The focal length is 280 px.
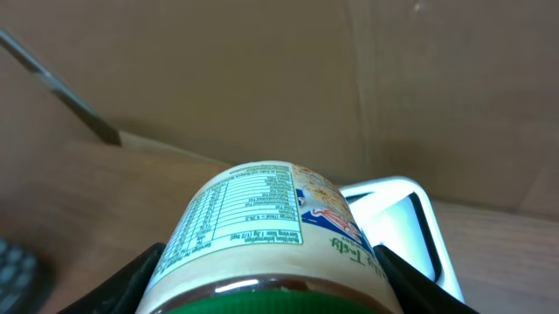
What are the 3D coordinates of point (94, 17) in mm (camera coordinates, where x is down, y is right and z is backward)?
(-162, -213, -328)

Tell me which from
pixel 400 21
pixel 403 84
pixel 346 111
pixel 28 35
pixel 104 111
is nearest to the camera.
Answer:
pixel 400 21

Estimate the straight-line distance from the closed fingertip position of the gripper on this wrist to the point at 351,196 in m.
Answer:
0.167

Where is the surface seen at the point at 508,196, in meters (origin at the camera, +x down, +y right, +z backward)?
(0.041, 0.231, -0.279)

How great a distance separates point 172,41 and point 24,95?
0.509 metres

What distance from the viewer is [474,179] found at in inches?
10.94

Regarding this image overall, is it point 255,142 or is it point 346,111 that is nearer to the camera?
point 346,111

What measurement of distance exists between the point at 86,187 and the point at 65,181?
0.080 m

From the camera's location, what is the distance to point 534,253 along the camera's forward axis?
0.840ft

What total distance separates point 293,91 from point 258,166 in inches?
7.94

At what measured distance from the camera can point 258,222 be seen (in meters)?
0.070

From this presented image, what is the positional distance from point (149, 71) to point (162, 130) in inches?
5.82

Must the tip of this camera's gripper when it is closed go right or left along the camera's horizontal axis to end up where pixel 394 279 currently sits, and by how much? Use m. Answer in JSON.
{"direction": "right", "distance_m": 0.030}

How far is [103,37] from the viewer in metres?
0.352

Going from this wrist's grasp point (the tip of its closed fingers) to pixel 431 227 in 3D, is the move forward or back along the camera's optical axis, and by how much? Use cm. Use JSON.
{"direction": "forward", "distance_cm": 13.0}

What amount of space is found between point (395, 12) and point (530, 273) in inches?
10.01

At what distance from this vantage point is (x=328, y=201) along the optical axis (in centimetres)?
8.7

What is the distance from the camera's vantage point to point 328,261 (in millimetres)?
64

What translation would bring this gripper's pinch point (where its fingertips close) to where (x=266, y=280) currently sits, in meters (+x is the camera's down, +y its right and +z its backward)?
(-0.009, -0.002, 0.037)

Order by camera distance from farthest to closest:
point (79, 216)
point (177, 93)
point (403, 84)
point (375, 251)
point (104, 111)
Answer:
point (104, 111)
point (79, 216)
point (177, 93)
point (403, 84)
point (375, 251)

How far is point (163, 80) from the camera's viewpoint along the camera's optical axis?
0.371 m

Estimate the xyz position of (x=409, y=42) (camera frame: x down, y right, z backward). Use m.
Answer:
(-0.080, 0.093, -0.197)

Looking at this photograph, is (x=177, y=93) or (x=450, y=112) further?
(x=177, y=93)

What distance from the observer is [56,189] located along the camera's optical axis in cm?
57.5

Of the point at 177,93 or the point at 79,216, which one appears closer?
the point at 177,93

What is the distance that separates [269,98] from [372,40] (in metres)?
0.131

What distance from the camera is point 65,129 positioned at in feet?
2.201
